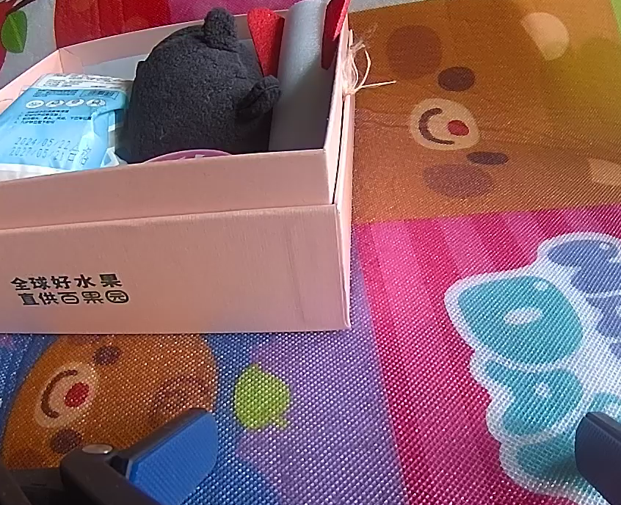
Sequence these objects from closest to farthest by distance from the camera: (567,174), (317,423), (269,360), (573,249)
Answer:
(317,423)
(269,360)
(573,249)
(567,174)

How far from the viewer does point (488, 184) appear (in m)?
0.264

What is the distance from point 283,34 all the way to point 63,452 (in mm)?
219

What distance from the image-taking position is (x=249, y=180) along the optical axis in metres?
0.157

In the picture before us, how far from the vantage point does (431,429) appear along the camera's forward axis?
0.501 feet

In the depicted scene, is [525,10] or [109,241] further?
[525,10]

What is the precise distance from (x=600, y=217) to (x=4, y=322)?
27.2 centimetres

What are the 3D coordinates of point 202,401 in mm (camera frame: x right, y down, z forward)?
(-36, 47, 170)

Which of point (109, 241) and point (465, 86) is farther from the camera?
point (465, 86)

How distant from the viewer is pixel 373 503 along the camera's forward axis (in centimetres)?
13.5

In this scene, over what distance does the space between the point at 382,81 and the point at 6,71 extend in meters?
0.309

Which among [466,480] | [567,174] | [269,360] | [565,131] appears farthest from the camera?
[565,131]

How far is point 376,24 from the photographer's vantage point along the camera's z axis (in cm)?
33.6

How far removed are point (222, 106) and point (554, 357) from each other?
0.545ft

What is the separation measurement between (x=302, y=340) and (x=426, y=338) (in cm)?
4.3

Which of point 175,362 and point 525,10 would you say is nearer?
point 175,362

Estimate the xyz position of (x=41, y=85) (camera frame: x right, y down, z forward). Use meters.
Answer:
(-0.140, -0.086, 0.247)

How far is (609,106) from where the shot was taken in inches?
12.14

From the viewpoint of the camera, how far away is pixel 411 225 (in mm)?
240

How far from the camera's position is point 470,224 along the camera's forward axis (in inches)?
9.37

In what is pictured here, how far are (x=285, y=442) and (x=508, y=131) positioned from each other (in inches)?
9.13

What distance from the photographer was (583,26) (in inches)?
12.29

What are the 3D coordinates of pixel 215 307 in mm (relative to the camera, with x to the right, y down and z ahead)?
(-33, 18, 185)
